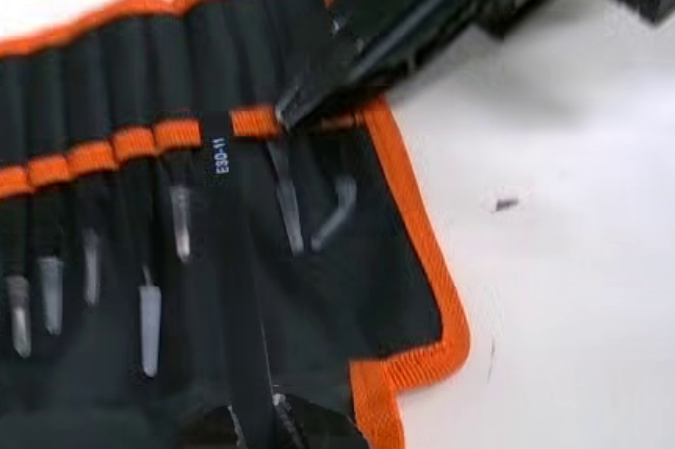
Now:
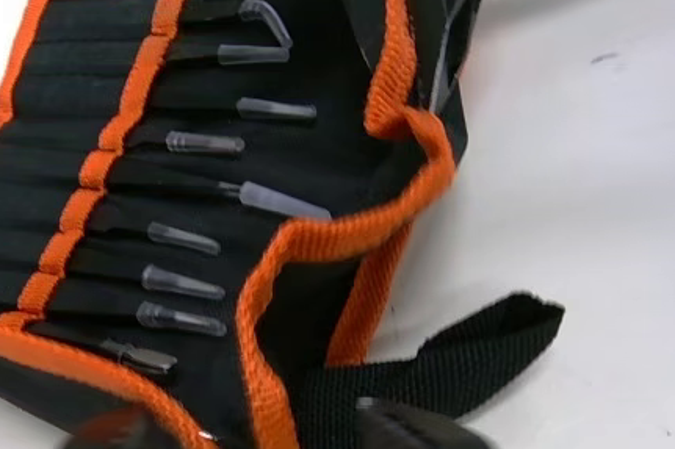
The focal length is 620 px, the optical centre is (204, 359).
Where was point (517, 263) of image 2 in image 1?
[599, 358]
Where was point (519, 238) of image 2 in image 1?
[607, 337]
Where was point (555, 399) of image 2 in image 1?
out of view
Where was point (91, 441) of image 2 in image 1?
on the gripper
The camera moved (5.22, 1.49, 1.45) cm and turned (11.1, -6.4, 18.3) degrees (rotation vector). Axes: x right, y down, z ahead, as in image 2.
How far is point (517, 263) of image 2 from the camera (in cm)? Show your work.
Match in image 1: (599, 358)
Lens distortion: small
With the camera's turn undone = (599, 358) rotated by (-11.1, 6.4, -18.3) degrees = (700, 335)
Disparity in x = 700 - 517 = 183 px
Pixels from centre = 700 - 204 = 496 px
Depth = (focal length * move right - pixels from centre * move ahead) / disparity = (620 * 5.22 - 496 * 1.45) / 183 = (3236.4 - 719.2) / 183 = 2517.2 / 183 = 13.8 cm
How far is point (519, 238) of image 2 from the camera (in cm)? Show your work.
Match in image 1: (607, 337)
Lens distortion: small
With the camera's turn undone = (607, 337) rotated by (-11.1, 6.4, -18.3) degrees = (698, 312)
Disparity in x = 698 - 519 = 179 px
Pixels from centre = 698 - 204 = 494 px
Depth = (focal length * move right - pixels from centre * move ahead) / disparity = (620 * 5.22 - 494 * 1.45) / 179 = (3236.4 - 716.3) / 179 = 2520.1 / 179 = 14.1 cm
